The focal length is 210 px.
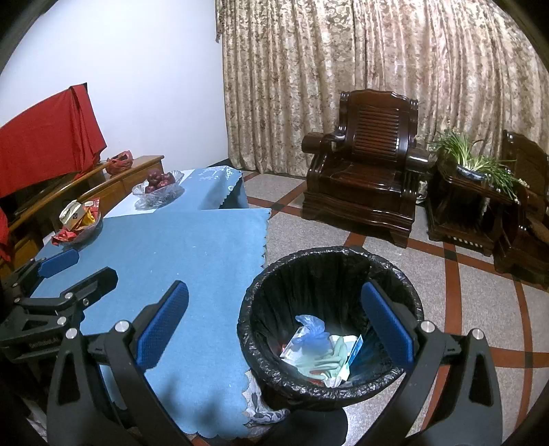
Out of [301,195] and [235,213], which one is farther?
[301,195]

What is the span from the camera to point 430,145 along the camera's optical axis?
1.319m

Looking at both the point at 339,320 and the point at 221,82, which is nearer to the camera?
the point at 339,320

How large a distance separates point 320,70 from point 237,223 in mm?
1908

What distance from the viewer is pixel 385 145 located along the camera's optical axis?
149.0cm

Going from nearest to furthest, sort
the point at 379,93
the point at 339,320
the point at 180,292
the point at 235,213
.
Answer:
1. the point at 180,292
2. the point at 339,320
3. the point at 235,213
4. the point at 379,93

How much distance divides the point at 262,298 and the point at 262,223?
10.98 inches

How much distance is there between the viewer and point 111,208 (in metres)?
1.225

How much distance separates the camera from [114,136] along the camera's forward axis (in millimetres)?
1359

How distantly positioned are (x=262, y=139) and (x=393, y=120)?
1.517m

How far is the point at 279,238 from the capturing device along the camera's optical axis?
1.409 meters

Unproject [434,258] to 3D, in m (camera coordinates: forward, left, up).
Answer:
(1.063, -1.035, -0.218)

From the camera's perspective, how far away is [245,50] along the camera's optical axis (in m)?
1.860

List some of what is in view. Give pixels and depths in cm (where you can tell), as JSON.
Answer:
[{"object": "blue plastic bag", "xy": [310, 327], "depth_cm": 46.1}, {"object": "trash bin", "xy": [329, 274], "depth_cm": 47.9}, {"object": "plant", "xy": [477, 164]}, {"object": "small carton", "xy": [77, 219]}]

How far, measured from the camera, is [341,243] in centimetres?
130.2

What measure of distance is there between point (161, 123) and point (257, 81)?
46.14 inches

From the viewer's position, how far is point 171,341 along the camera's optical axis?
321 millimetres

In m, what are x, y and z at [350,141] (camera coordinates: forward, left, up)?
(1.636, -0.649, 0.718)
